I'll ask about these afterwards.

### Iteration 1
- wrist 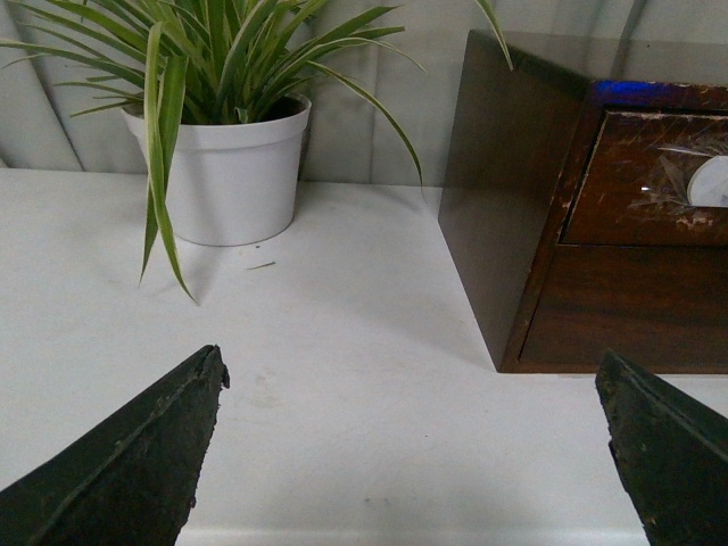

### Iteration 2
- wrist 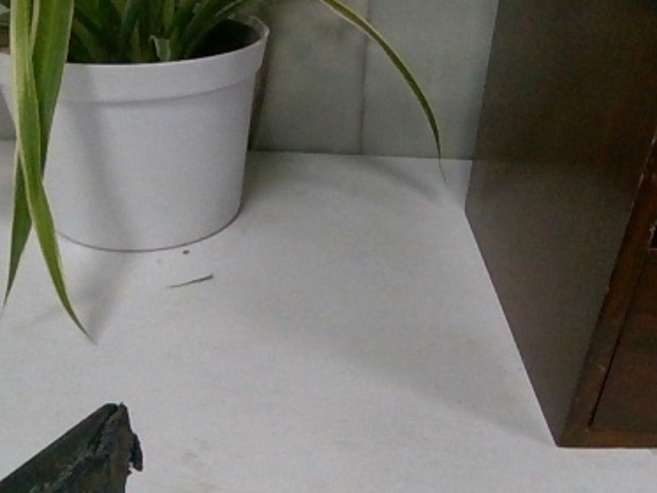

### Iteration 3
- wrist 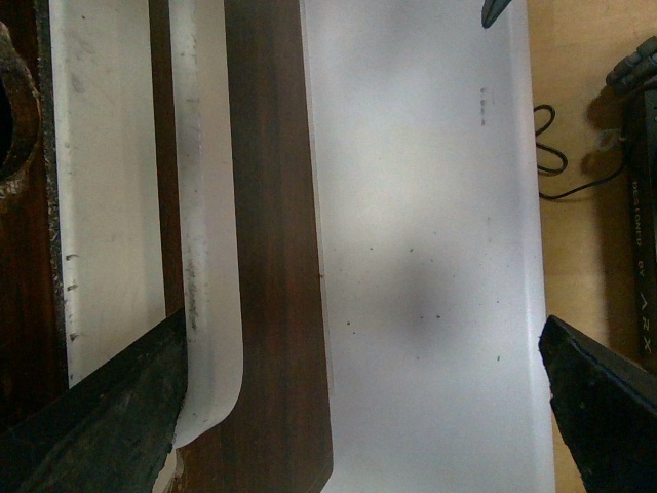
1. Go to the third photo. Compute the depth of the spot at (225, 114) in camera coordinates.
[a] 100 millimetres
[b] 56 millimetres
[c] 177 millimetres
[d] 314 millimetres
[a] 100 millimetres
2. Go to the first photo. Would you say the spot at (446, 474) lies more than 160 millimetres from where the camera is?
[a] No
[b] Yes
[b] Yes
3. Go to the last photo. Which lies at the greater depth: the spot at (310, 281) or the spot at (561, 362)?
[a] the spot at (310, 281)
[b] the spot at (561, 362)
[a] the spot at (310, 281)
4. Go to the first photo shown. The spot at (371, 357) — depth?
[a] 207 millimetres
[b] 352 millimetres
[b] 352 millimetres
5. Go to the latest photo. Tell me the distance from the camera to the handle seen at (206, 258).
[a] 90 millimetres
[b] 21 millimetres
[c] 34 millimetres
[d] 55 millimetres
[a] 90 millimetres
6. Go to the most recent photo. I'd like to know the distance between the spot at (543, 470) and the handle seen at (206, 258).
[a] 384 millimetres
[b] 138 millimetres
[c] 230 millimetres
[c] 230 millimetres
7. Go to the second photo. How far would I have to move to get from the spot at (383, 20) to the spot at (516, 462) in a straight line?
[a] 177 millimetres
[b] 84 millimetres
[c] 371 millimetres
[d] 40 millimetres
[c] 371 millimetres
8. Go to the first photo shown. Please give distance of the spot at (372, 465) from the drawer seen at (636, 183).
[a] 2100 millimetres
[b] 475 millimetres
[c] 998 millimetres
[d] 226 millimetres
[d] 226 millimetres
